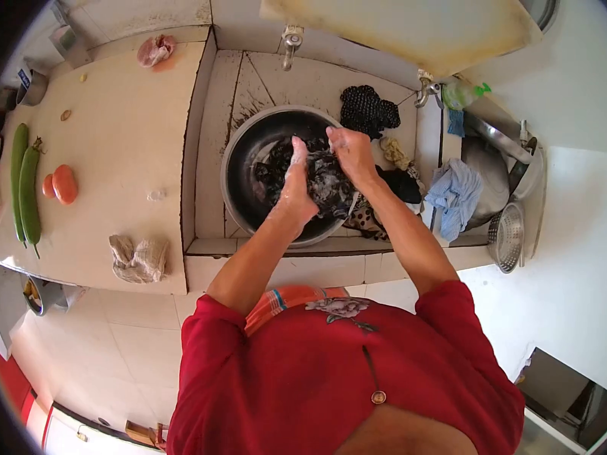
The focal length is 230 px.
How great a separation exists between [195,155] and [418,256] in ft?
1.860

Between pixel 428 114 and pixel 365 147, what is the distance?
17.91 inches

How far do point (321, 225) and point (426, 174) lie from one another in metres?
0.387

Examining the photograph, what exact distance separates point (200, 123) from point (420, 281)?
61.8cm

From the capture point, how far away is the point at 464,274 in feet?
5.044

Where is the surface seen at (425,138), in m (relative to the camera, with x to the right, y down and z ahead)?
(0.390, -0.293, 0.644)

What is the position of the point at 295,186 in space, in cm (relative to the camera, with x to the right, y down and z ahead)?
(-1.2, -6.2, 35.1)

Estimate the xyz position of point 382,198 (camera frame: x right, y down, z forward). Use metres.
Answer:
(0.127, -0.047, 0.356)

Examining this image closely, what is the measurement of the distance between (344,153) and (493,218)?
0.754m

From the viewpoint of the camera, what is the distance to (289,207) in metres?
0.351

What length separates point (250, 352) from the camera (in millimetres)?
212

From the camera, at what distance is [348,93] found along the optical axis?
1.913 ft

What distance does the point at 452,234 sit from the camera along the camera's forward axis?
59.2 centimetres

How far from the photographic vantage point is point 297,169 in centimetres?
35.2

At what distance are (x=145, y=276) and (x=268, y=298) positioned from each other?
0.952ft

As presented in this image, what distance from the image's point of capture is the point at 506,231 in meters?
0.772

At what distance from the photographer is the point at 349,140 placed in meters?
0.365

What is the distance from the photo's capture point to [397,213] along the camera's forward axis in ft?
1.140
